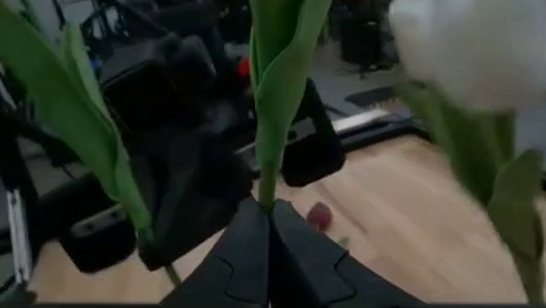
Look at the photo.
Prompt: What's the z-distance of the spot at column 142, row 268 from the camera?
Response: Approx. 22.7 inches

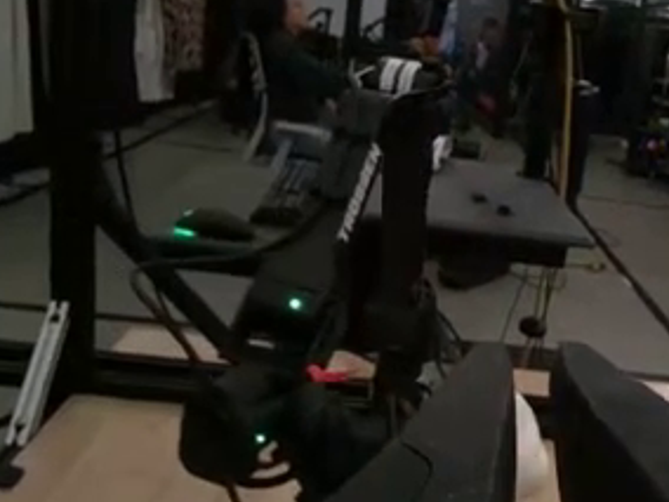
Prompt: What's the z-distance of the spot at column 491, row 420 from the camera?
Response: Approx. 3.1 inches

